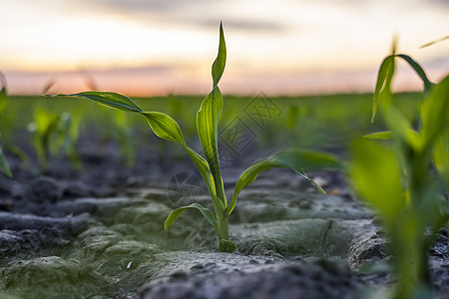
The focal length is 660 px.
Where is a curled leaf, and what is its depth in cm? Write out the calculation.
Location: (195, 206)
Edges: (167, 217), (213, 214)
Apparent size = √((213 - 167)² + (217 - 214)²) = 46 px
Actual size ≈ 3.3 cm
Depth = focal length · actual size / apparent size = 660 · 3.3 / 46 = 47.3 cm
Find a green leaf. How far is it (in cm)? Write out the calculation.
Location: (286, 162)
Edges: (235, 183), (334, 156)
Apparent size = √((334 - 235)² + (183 - 156)²) = 103 px
Actual size ≈ 5.8 cm
Depth = focal length · actual size / apparent size = 660 · 5.8 / 103 = 37.2 cm
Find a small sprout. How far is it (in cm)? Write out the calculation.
Location: (211, 149)
Edges: (51, 96), (322, 191)
Apparent size = √((322 - 51)² + (191 - 96)²) = 287 px
Actual size ≈ 20.5 cm
Depth = focal length · actual size / apparent size = 660 · 20.5 / 287 = 47.1 cm
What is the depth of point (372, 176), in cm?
32.7
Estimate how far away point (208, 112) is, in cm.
46.9
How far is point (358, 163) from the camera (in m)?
0.325
